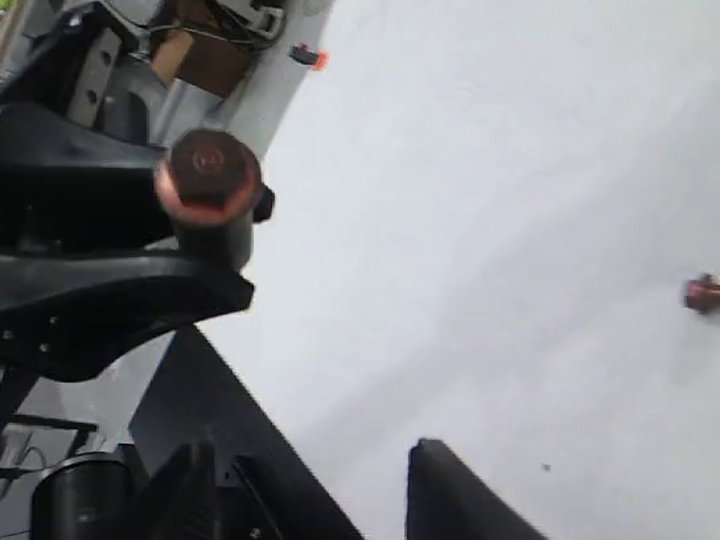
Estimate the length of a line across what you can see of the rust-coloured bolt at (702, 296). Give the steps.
Actual size ~ 1.9 cm
Edge pixels: (702, 275), (702, 313)
Size in pixels = 313 - 275 = 38 px
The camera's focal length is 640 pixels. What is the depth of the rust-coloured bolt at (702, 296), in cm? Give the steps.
Distance = focal length * actual size / size in pixels = 640 * 1.9 / 38 = 32.0 cm
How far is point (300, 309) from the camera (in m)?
0.557
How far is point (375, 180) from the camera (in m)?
0.525
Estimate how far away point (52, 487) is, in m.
0.456
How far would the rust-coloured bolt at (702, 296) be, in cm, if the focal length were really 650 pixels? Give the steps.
Distance = focal length * actual size / size in pixels = 650 * 1.9 / 38 = 32.5 cm
